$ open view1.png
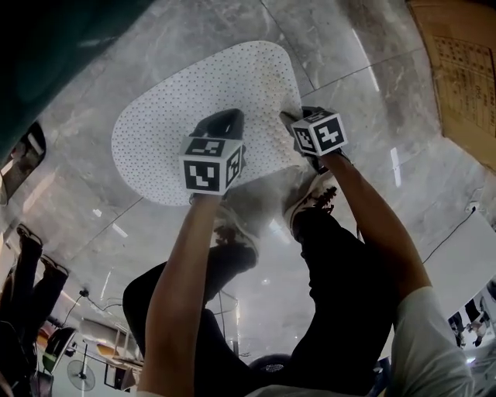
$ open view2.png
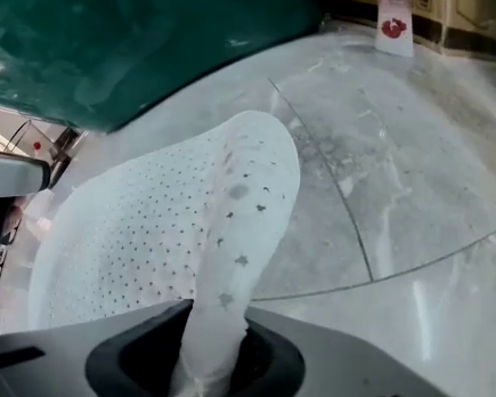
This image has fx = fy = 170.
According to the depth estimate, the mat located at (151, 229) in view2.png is 15 cm from the camera.
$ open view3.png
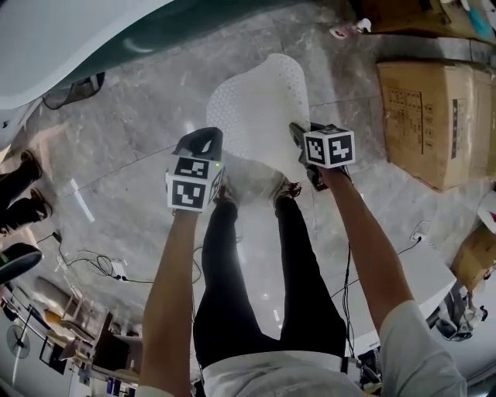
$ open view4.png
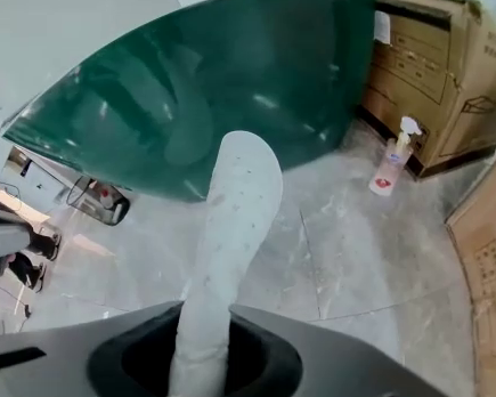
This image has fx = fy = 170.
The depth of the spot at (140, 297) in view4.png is 47 cm.
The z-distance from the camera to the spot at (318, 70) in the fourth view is 44 cm.
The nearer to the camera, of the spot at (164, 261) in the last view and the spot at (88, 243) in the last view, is the spot at (164, 261) in the last view.
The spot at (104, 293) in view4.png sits 50 cm from the camera.
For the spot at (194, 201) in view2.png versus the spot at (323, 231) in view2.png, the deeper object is the spot at (194, 201) in view2.png.
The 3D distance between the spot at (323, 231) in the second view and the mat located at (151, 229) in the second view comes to 15 cm.
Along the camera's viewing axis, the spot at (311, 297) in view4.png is 36 cm out.
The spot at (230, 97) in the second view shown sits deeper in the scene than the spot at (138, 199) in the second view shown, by 10 cm.
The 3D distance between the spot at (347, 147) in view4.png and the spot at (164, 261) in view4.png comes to 83 cm.
